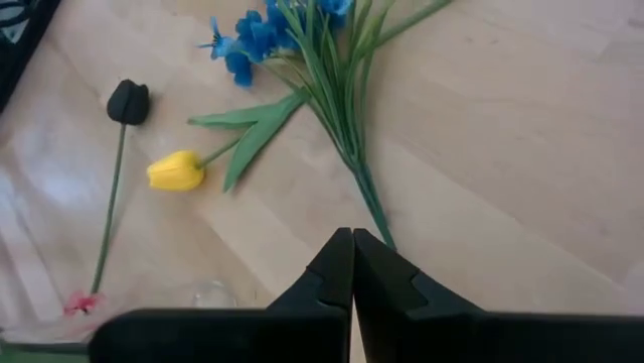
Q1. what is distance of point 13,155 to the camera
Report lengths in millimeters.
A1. 462 mm

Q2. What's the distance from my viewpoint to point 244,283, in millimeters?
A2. 255 mm

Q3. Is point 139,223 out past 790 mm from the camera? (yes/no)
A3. no

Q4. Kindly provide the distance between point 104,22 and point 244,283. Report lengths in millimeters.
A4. 394 mm

